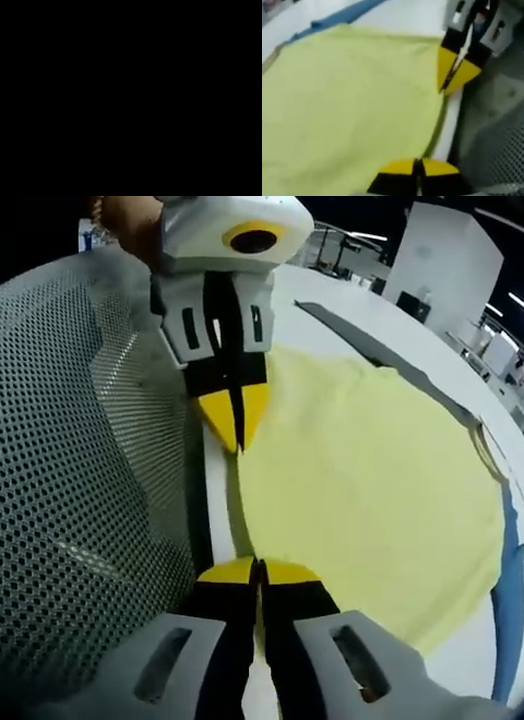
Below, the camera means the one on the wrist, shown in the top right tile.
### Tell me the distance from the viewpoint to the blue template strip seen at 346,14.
~33.4 cm

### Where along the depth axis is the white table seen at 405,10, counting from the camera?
~32.1 cm

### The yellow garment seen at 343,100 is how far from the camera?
~17.0 cm

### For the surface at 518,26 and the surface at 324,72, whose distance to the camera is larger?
The surface at 324,72

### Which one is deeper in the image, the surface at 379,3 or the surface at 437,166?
The surface at 379,3

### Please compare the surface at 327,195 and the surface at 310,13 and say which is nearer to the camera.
The surface at 327,195

